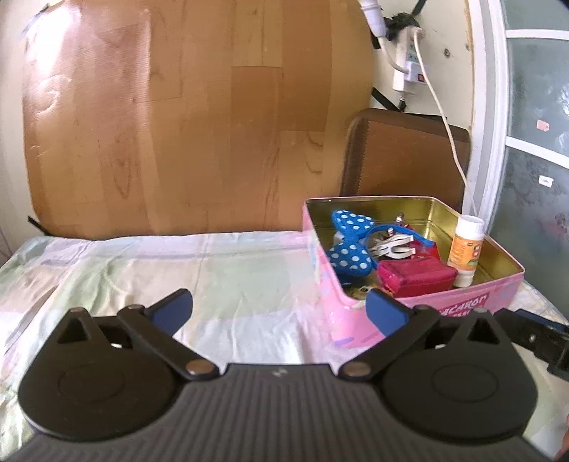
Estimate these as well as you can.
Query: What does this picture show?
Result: A black two-fingered gripper is over a bed with a pale floral sheet, where a pink box holding small items sits near a brown headboard.
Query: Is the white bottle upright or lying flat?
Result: Roughly upright, leaning slightly
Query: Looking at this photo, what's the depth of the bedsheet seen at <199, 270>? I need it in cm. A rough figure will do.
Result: 41
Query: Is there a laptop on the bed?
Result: No, there is no laptop on the bed.
